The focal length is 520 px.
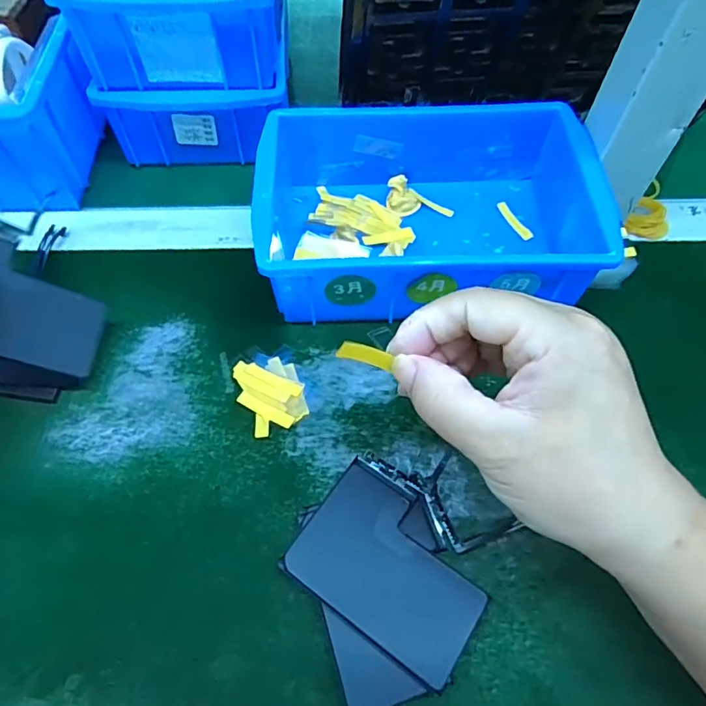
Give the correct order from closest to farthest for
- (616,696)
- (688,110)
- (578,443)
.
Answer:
(578,443), (616,696), (688,110)

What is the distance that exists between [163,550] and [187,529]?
1.5 cm

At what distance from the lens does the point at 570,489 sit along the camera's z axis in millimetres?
163

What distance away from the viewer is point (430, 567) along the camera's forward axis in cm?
24.0

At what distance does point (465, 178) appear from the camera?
38.2 centimetres

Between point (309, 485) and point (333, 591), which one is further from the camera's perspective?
point (309, 485)

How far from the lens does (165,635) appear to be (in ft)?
0.77

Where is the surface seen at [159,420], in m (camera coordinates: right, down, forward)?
(-0.108, 0.038, 0.291)

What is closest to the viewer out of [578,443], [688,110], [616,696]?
[578,443]

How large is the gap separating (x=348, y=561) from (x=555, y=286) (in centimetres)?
18.7

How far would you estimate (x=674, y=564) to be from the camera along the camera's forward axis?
0.16 meters

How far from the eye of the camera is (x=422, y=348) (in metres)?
0.20

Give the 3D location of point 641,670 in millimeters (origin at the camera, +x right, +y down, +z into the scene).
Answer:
(131, 144, 235)

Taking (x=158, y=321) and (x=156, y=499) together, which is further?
(x=158, y=321)

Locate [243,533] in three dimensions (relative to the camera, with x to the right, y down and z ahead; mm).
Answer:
(-55, 90, 260)

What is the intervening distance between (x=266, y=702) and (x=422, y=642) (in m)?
0.07

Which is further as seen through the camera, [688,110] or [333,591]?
[688,110]

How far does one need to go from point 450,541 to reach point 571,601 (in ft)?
0.20

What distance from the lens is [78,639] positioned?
0.23 meters

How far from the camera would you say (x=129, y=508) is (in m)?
0.27

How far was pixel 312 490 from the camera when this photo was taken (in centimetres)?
27.2

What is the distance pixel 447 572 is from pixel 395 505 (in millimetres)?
38

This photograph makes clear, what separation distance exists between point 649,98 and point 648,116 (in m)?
0.01
